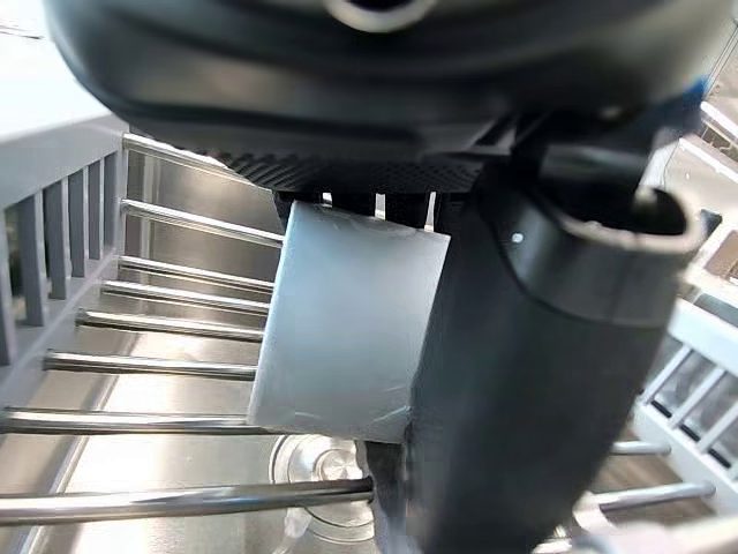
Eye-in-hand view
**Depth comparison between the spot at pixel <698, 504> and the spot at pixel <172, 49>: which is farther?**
The spot at pixel <698, 504>

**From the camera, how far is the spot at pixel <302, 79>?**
45mm

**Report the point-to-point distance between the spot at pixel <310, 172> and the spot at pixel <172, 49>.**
33mm

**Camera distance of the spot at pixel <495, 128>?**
49mm

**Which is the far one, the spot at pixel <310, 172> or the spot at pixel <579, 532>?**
The spot at pixel <579, 532>

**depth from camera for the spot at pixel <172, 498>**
83mm

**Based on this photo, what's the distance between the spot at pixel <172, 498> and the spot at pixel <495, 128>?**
104mm

